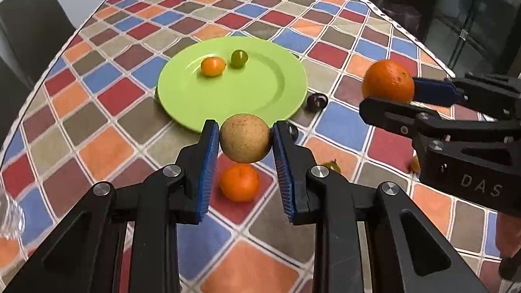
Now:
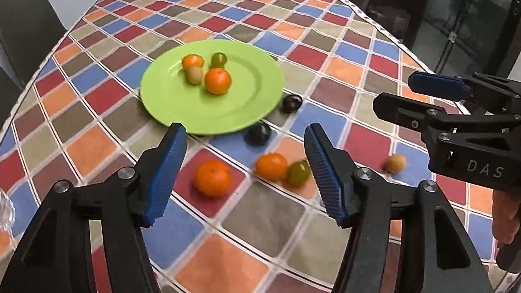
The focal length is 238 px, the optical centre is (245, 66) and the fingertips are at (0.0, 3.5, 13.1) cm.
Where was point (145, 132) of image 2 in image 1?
[164, 133]
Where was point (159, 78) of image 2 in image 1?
[177, 76]
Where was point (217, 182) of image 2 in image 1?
[244, 187]
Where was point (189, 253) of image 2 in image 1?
[216, 262]
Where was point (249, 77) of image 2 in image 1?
[271, 75]
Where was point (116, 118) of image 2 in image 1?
[132, 120]
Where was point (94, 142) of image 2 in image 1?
[109, 144]
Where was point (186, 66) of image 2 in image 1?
[205, 64]
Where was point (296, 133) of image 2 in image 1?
[322, 134]
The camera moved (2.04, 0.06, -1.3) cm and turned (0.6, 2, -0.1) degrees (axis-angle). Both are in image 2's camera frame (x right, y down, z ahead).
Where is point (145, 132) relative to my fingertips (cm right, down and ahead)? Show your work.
Match in image 1: (164, 133)
Lens distortion: too large to triangulate
Depth by eye ≈ 28.7 cm
Right of the camera ≈ -13.2 cm
Down from the camera ≈ 8.6 cm
From the fingertips = (right, down, depth) - fingertips = (-13.2, 8.6, 28.7) - (0.0, 3.5, 13.1) = (-13.2, 5.1, 15.6) cm
If I closed now, would that point be between the fingertips? no
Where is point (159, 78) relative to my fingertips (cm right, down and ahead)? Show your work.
Match in image 1: (177, 76)
Lens distortion: small
Corrected for the turn = (177, 76) rotated by (-0.6, -2, 0.1) degrees = (168, 78)
Parallax in x = 168 - 159 = 9 px, too small to triangulate
Depth by eye ≈ 35.6 cm
Right of the camera ≈ -13.5 cm
Down from the camera ≈ 1.7 cm
From the fingertips = (right, down, depth) - fingertips = (-13.5, 1.7, 35.6) - (0.0, 3.5, 13.1) = (-13.5, -1.8, 22.5) cm
If I closed now, would that point be between the fingertips? no
